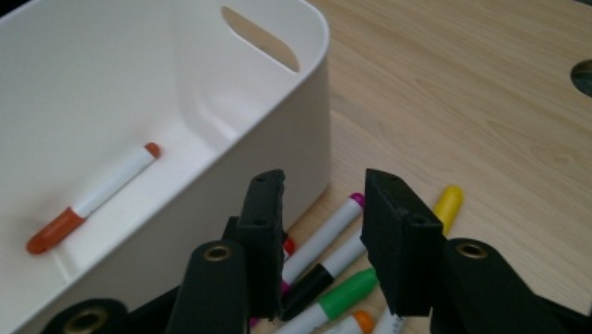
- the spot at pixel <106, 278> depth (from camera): 12.5 centimeters
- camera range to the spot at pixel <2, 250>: 25.2 centimeters
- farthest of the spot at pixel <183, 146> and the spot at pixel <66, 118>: The spot at pixel <183, 146>
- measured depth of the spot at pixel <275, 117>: 14.5 centimeters
